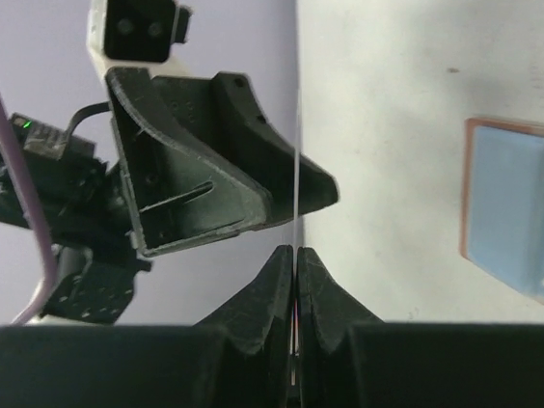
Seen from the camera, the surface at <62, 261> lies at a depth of 32.6 centimetres.
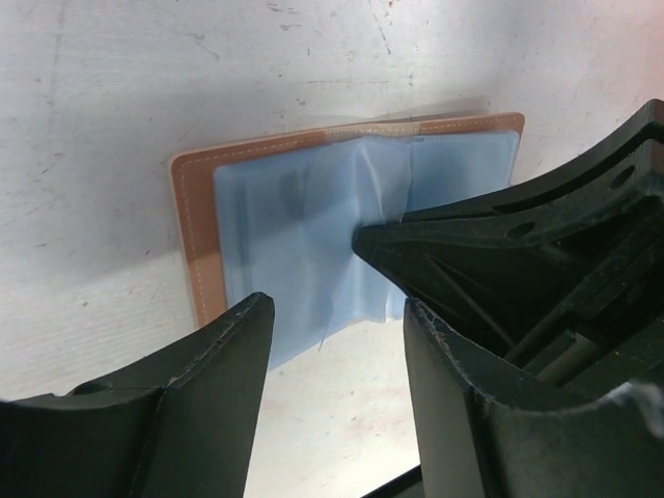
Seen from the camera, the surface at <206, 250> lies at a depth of 16.9 centimetres.
